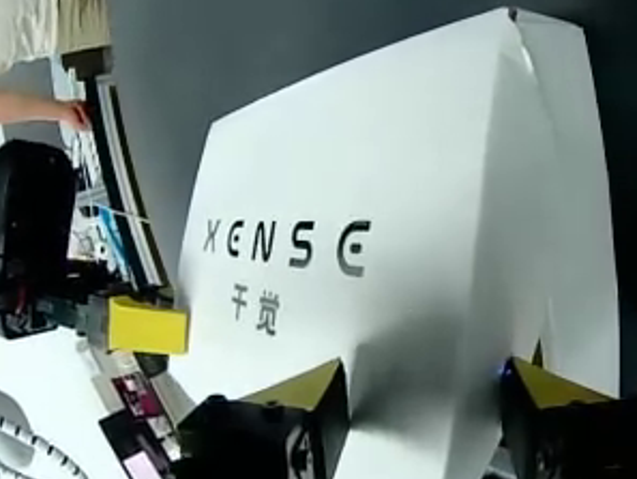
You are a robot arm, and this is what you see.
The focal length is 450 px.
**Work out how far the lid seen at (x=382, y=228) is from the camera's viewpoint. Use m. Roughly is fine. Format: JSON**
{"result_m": 0.11}

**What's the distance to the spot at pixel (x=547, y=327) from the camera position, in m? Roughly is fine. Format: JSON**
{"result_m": 0.10}

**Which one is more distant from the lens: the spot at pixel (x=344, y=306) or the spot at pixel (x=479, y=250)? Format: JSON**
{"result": "spot at pixel (x=344, y=306)"}

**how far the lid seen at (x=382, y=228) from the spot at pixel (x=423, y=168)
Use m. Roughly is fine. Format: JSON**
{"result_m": 0.02}

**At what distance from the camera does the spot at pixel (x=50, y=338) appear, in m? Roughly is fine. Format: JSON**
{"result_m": 2.85}

